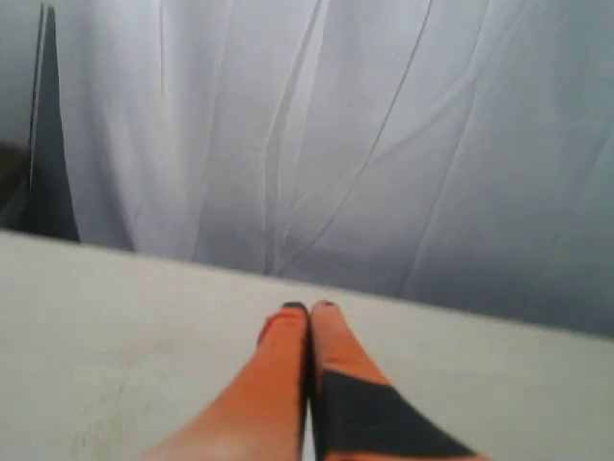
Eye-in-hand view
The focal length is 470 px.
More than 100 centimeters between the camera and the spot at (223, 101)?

no

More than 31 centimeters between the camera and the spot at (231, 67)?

yes

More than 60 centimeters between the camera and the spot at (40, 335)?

no

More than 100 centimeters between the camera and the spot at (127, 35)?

no

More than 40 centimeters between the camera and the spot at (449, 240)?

yes

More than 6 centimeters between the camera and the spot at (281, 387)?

yes

